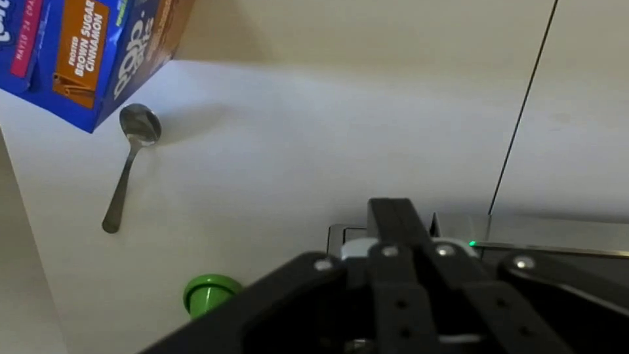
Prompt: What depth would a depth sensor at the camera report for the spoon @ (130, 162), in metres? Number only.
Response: 0.443

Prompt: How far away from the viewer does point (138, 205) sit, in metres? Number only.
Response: 0.471

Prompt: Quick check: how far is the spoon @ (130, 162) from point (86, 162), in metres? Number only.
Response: 0.045

